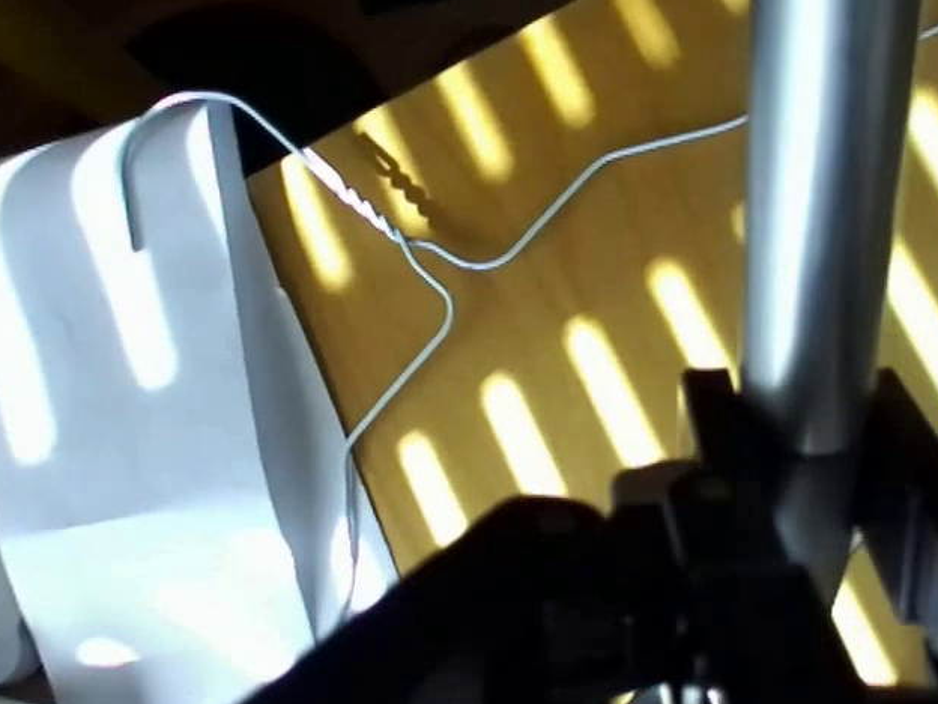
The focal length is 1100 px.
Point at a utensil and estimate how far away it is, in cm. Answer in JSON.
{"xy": [841, 60], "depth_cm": 11.5}
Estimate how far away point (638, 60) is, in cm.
31.9
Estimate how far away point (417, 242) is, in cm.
31.2
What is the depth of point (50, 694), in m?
0.301
